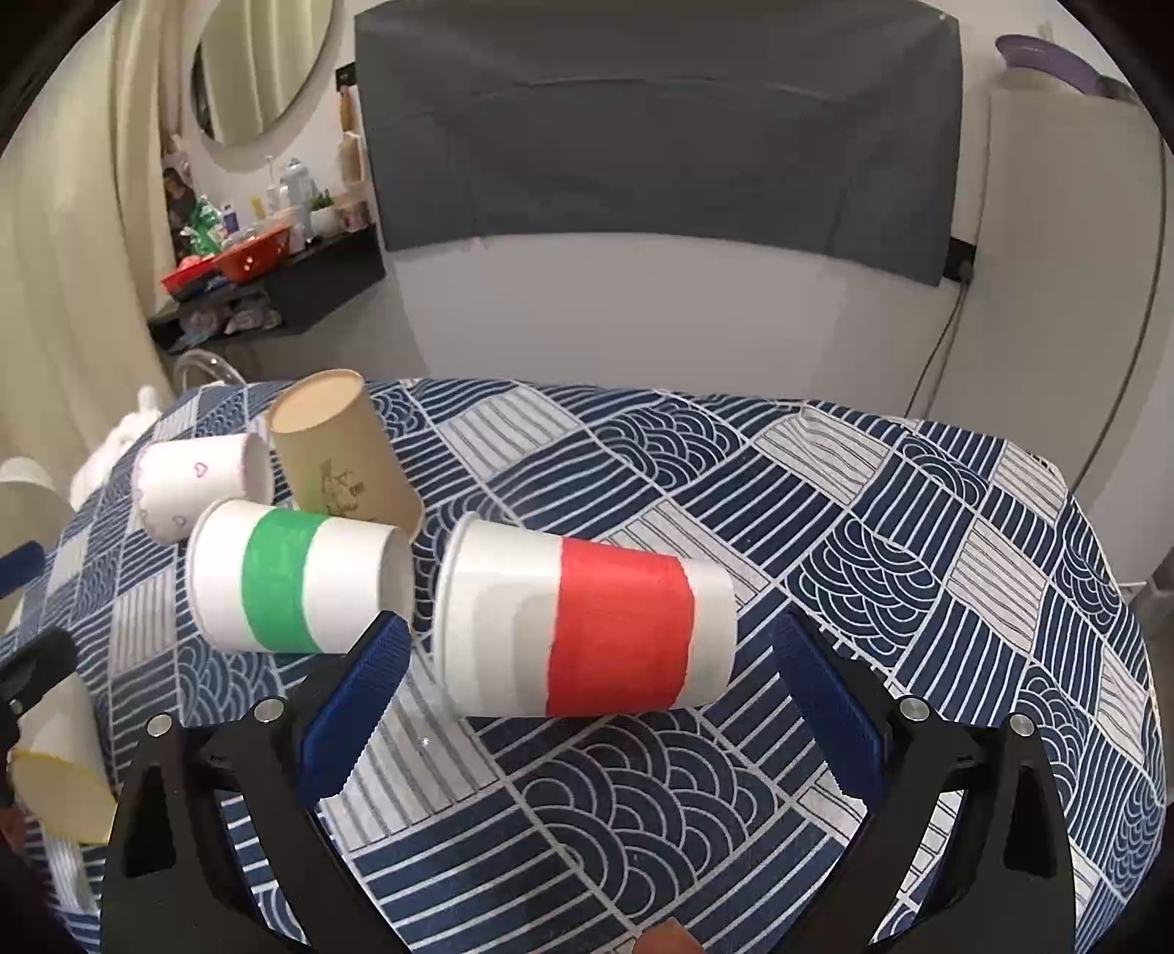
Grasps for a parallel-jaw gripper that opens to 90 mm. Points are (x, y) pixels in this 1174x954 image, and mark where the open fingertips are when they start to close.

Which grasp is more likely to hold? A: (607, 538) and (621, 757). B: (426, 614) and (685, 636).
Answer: A

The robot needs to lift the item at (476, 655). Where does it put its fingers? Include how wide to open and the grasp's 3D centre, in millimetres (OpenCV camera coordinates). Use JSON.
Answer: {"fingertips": [[549, 760], [551, 527]], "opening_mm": 89, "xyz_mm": [-12, 46, 143]}

